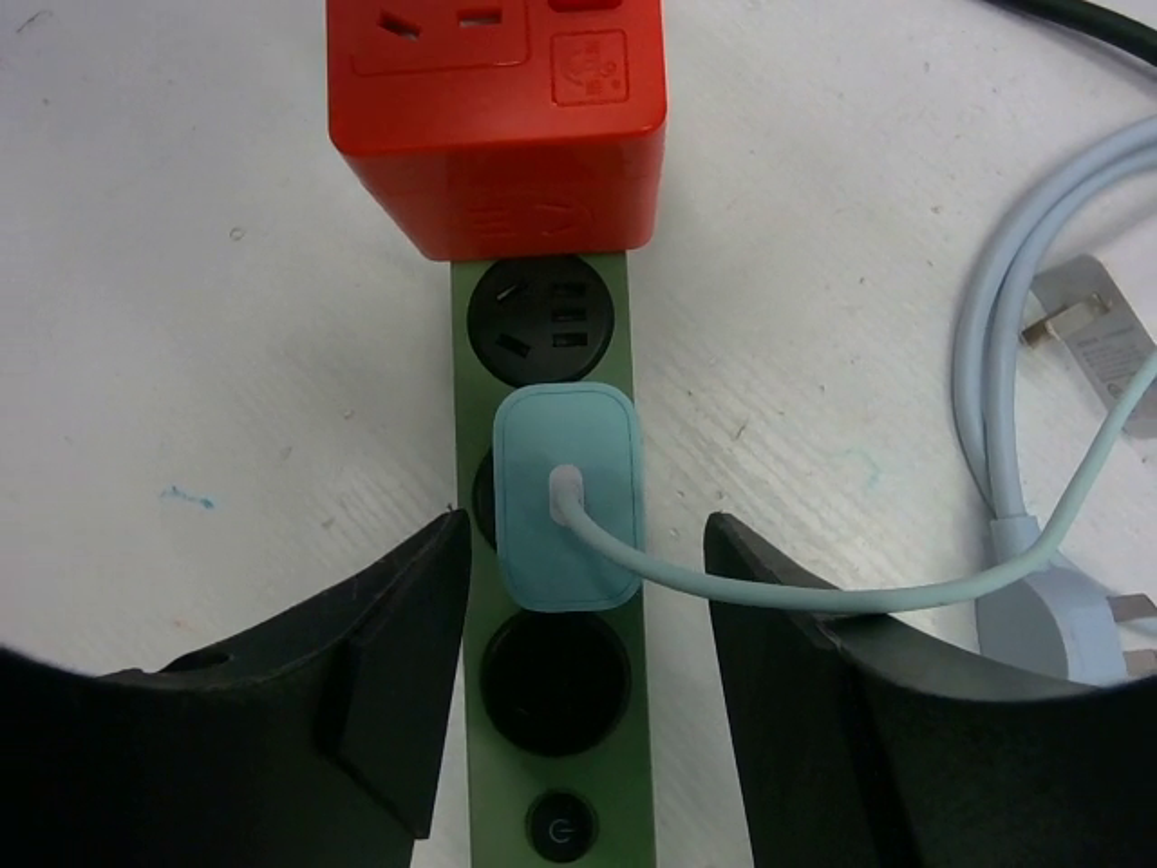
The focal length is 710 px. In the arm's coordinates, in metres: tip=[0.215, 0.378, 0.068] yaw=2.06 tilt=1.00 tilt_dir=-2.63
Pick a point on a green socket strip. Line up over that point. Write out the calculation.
Green socket strip: at (608, 776)
Going straight down, the gripper lands at: (586, 530)
Gap right in the image ≈ 0.004 m
Gap up in the image ≈ -0.058 m
Image right, in the arm's axes = (cos(yaw), sin(yaw)) = (cos(2.06), sin(2.06)) = (-0.470, 0.883)
Image up, in the arm's axes = (-sin(yaw), cos(yaw)) = (-0.883, -0.470)
Move = gap right × image right + gap up × image up = 0.004 × (-0.470, 0.883) + (-0.058) × (-0.883, -0.470) = (0.049, 0.031) m
New position = tip + move = (0.215, 0.378) + (0.049, 0.031) = (0.264, 0.409) m
Distance to move = √(0.049² + 0.031²) = 0.058 m
Lined up to begin with (within 0.02 m)? 0.058 ≥ 0.02, so no
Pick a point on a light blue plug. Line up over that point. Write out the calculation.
Light blue plug: at (572, 424)
Going straight down, the gripper lands at: (586, 530)
Gap right in the image ≈ -0.002 m
Gap up in the image ≈ 0.019 m
Image right, in the arm's axes = (cos(yaw), sin(yaw)) = (cos(2.06), sin(2.06)) = (-0.470, 0.883)
Image up, in the arm's axes = (-sin(yaw), cos(yaw)) = (-0.883, -0.470)
Move = gap right × image right + gap up × image up = -0.002 × (-0.470, 0.883) + 0.019 × (-0.883, -0.470) = (-0.016, -0.011) m
New position = tip + move = (0.215, 0.378) + (-0.016, -0.011) = (0.199, 0.367) m
Distance to move = √((-0.016)² + (-0.011)²) = 0.019 m
Lined up to begin with (within 0.02 m)? 0.019 < 0.02, so yes
